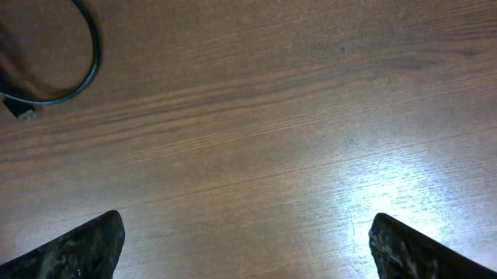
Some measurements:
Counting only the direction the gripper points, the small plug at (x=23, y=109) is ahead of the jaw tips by 16 centimeters.
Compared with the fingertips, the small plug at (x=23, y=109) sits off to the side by 22 centimeters to the left.
